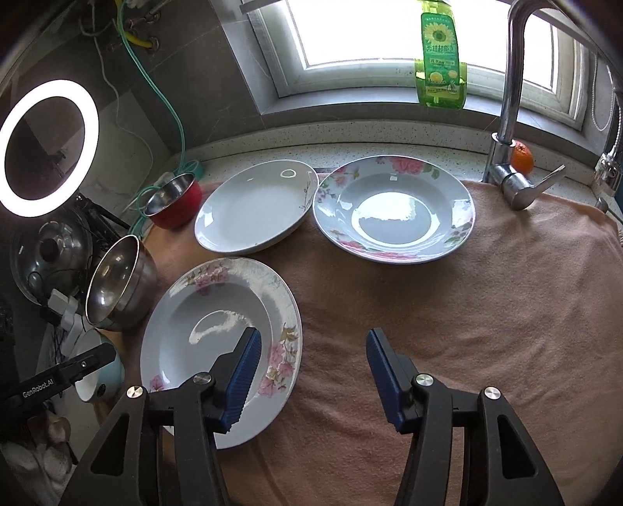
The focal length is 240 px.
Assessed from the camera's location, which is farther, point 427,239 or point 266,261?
point 266,261

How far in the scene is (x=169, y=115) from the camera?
1.510 ft

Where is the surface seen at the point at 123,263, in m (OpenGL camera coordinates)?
(-0.296, 0.011, -0.291)

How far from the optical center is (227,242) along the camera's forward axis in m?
0.297

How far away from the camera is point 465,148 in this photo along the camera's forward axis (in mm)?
350

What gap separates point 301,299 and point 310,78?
1.685 ft

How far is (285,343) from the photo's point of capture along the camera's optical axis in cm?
19.4

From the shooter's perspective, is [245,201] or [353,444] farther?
[245,201]

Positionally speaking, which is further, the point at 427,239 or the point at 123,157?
the point at 123,157

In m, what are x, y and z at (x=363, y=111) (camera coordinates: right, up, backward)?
(0.096, 0.302, -0.376)

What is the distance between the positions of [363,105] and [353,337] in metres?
0.407

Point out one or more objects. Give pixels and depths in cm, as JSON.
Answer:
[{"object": "peach towel", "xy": [467, 311], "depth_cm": 18.6}, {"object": "rose-rimmed dish", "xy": [393, 208], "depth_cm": 26.6}]

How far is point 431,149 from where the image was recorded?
37.2cm

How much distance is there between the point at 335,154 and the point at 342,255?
272 mm

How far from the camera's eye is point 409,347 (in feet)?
0.611

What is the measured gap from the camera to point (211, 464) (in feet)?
0.138

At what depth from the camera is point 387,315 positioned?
205mm

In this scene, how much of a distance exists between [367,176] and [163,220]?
0.314 m
